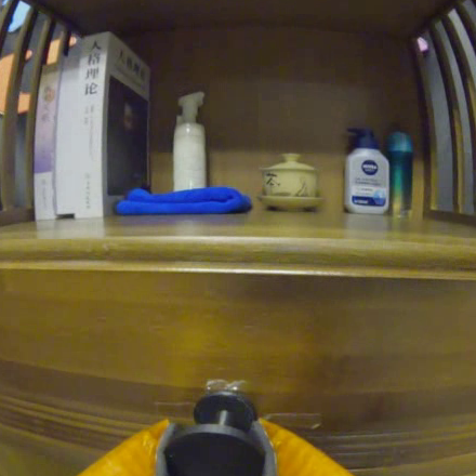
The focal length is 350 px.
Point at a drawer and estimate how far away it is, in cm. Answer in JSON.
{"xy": [264, 401], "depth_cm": 15.4}
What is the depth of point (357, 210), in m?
0.44
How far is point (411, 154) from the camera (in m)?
0.42
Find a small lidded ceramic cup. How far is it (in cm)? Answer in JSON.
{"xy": [290, 180], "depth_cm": 40.3}
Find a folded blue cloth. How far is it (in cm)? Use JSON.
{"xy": [183, 201], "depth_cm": 36.7}
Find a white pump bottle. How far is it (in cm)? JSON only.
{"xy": [189, 144], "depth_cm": 43.6}
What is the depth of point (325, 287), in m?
0.14
